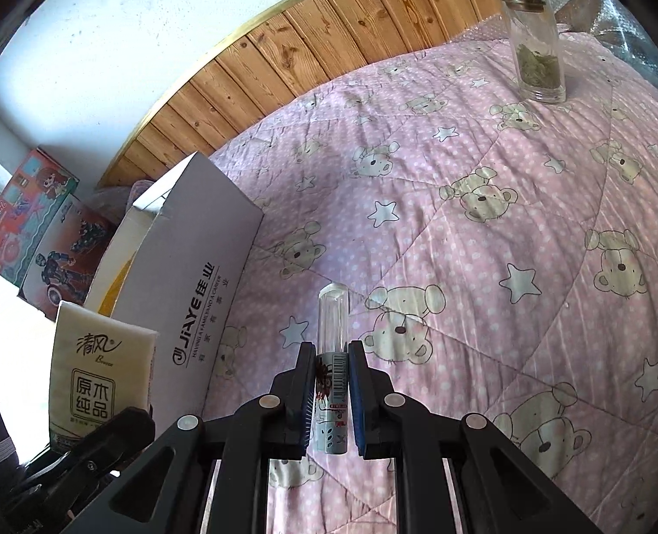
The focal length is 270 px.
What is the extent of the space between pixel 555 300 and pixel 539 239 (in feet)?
0.155

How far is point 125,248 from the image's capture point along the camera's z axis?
344 mm

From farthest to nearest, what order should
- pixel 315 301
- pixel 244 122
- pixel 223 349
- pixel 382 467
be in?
pixel 244 122, pixel 223 349, pixel 315 301, pixel 382 467

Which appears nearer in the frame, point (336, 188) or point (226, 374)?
point (226, 374)

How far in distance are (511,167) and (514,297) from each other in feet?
0.405

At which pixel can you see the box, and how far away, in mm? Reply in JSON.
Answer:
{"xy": [199, 255], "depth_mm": 243}

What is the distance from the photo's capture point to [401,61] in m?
0.398

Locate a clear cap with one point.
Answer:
[332,333]

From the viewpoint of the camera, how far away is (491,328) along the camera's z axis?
0.142 m

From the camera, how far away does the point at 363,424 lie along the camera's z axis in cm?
6.9

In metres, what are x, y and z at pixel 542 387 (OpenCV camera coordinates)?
(0.124, 0.068, 0.107)

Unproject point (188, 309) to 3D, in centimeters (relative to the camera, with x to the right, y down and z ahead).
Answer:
(-13.2, 3.9, 22.6)

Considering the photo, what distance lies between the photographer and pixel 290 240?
0.278 meters

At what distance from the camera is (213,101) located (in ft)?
1.712

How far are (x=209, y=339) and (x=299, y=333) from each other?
103mm

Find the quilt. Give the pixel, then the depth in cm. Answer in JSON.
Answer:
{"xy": [482, 255], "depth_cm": 16.7}

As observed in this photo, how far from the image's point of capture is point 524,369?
118mm

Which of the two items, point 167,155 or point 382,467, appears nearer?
point 382,467

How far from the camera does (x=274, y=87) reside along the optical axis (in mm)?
506

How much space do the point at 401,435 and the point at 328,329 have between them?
6.9cm

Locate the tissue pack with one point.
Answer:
(99, 368)

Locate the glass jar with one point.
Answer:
[537,59]
